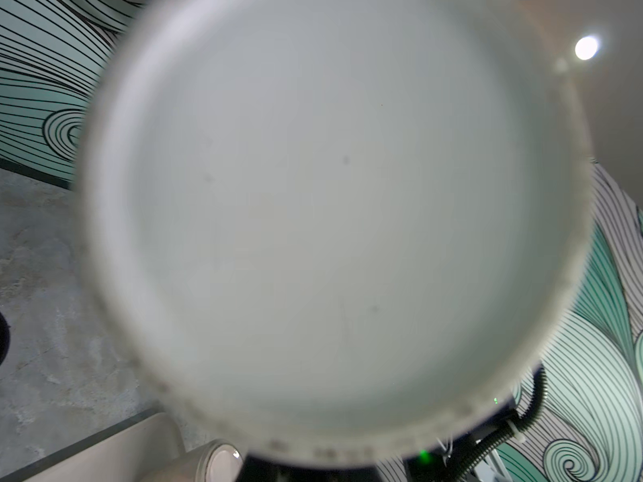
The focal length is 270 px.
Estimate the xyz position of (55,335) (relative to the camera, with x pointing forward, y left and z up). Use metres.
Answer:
(0.324, 0.340, -0.112)

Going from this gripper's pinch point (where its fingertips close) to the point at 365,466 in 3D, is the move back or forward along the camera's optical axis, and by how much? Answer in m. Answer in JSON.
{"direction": "back", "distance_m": 0.030}

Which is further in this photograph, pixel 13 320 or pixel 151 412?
pixel 151 412

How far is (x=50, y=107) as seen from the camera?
37.9 centimetres

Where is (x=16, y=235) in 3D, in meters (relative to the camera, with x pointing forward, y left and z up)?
(0.340, 0.409, 0.008)

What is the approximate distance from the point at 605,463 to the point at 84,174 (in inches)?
37.12

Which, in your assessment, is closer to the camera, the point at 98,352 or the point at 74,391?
the point at 74,391

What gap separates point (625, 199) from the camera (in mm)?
659

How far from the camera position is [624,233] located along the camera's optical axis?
0.647 meters

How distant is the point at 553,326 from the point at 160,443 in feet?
1.586

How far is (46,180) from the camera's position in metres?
0.432

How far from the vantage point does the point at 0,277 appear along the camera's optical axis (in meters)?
0.302

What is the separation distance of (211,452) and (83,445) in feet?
0.489

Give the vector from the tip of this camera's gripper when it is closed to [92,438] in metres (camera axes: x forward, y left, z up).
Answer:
(0.212, 0.270, -0.169)

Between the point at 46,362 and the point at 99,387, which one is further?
the point at 99,387

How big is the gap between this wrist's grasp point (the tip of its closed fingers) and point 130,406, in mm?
410

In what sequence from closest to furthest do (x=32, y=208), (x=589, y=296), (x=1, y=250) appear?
(x=1, y=250) → (x=32, y=208) → (x=589, y=296)

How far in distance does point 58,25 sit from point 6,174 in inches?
8.24

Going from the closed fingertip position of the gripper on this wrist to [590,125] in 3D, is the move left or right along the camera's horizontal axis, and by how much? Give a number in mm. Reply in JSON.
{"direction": "right", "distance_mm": 629}

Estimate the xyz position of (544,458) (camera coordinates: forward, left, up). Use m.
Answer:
(0.609, -0.489, -0.446)

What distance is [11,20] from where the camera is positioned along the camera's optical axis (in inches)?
11.68

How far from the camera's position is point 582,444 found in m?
0.597

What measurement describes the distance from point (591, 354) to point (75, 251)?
1024mm

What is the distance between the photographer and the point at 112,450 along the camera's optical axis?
0.313 m

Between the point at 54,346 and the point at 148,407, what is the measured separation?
0.148m

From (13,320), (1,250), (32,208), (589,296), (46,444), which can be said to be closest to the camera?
(46,444)

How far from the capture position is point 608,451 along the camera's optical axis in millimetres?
585
